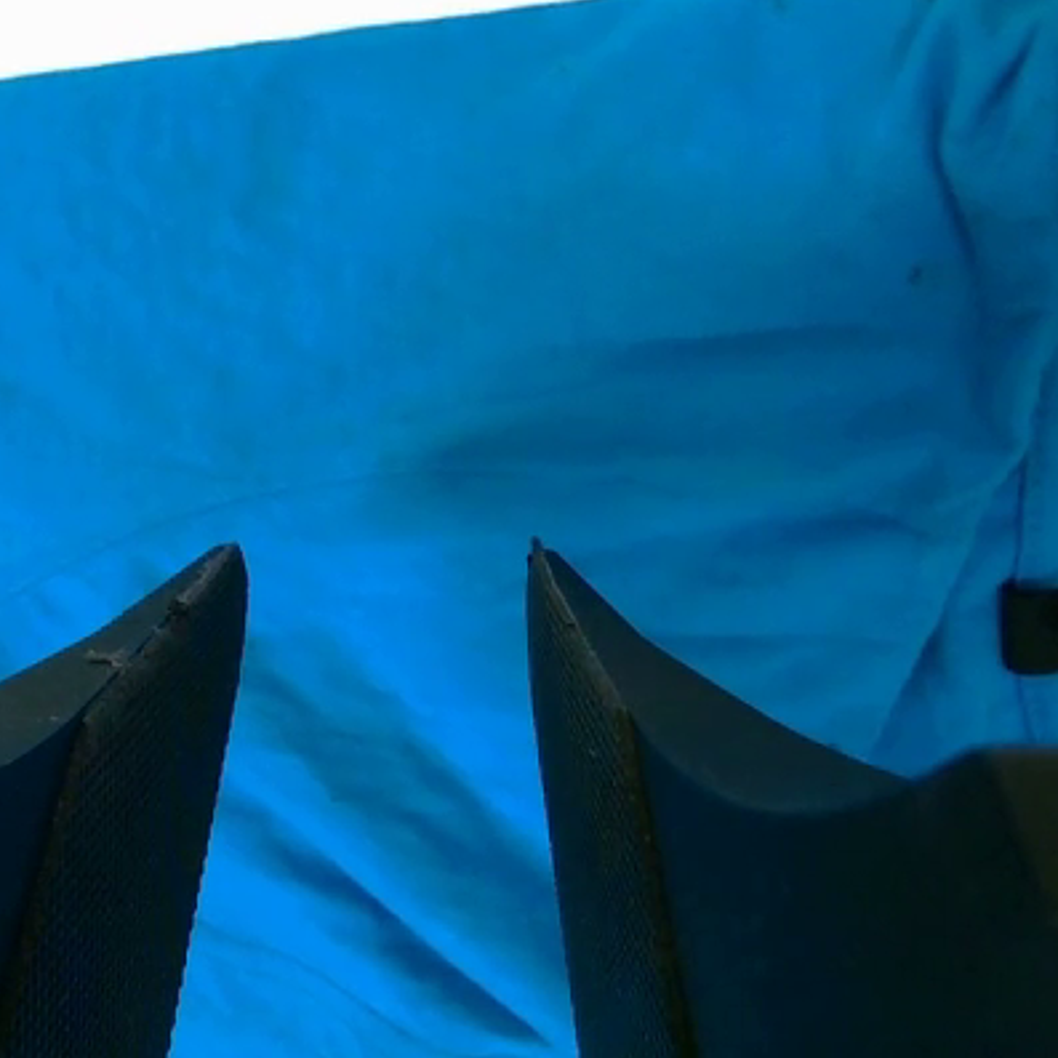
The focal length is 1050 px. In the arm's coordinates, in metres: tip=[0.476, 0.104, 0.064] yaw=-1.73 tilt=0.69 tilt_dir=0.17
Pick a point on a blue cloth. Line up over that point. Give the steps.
Blue cloth: pixel (377, 419)
Going straight down, the gripper lands at: (456, 492)
Gap right in the picture ~ -0.015 m
Gap up in the picture ~ 0.013 m
Picture right, in the arm's axes = (cos(yaw), sin(yaw)) = (cos(-1.73), sin(-1.73)) = (-0.159, -0.987)
Picture up, in the arm's axes = (-sin(yaw), cos(yaw)) = (0.987, -0.159)
Move = gap right * picture right + gap up * picture up = -0.015 * (-0.159, -0.987) + 0.013 * (0.987, -0.159) = (0.015, 0.013) m
Target = tip + move = (0.476, 0.104) + (0.015, 0.013) = (0.491, 0.117) m
Length of the move = sqrt(0.015**2 + 0.013**2) = 0.01985 m
Lined up to begin with (within 0.02 m)? 0.01985 < 0.02, so yes
